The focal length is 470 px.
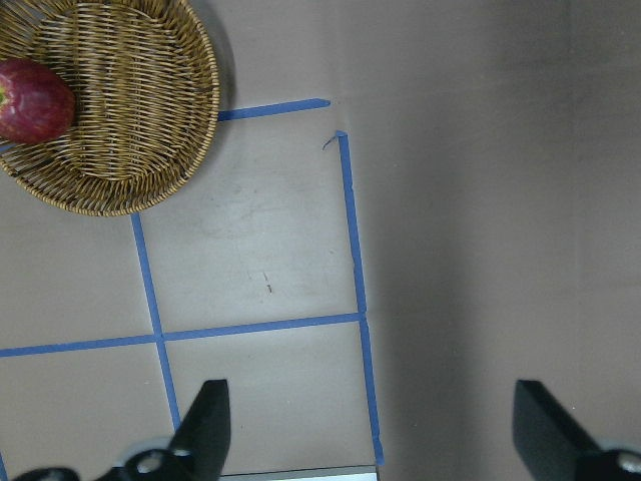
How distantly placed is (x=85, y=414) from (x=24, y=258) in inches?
7.76

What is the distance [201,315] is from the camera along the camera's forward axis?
519mm

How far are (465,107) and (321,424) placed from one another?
1.255ft

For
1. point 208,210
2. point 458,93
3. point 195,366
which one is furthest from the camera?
point 195,366

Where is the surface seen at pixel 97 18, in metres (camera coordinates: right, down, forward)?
(-0.226, -0.216, 0.453)

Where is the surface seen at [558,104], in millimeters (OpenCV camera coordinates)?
(228, -135, 464)

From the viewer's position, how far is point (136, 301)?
1.702ft

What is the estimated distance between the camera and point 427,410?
1.757 ft

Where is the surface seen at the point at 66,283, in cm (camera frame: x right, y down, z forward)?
(-29.1, 4.8, 51.7)

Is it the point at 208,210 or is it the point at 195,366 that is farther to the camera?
the point at 195,366

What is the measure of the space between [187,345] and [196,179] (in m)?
0.187

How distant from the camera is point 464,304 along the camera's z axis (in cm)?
50.9

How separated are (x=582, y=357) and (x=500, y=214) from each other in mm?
190

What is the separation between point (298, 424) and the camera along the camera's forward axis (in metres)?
0.543

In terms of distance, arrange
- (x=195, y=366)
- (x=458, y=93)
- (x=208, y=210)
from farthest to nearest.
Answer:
1. (x=195, y=366)
2. (x=208, y=210)
3. (x=458, y=93)

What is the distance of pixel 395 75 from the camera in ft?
1.516

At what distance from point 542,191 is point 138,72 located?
42.6 cm

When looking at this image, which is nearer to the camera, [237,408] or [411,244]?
[411,244]

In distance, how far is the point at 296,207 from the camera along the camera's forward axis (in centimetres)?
49.2

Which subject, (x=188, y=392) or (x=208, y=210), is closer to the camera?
(x=208, y=210)

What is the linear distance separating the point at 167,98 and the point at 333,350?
31.6 centimetres

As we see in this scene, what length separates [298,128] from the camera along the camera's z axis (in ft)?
1.560

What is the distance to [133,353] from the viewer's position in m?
0.533
